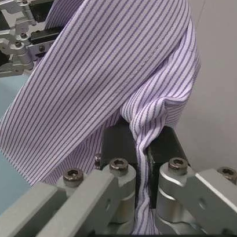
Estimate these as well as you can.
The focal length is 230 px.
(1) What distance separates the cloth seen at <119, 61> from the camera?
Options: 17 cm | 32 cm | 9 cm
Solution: 17 cm
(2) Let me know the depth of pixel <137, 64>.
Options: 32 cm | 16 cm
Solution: 16 cm
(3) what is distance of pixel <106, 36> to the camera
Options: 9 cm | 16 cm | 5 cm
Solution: 16 cm
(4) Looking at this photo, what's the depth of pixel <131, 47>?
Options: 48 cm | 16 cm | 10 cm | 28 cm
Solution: 16 cm
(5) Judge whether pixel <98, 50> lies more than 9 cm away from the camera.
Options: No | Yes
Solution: Yes
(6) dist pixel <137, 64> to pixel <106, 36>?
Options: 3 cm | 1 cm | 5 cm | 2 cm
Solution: 3 cm
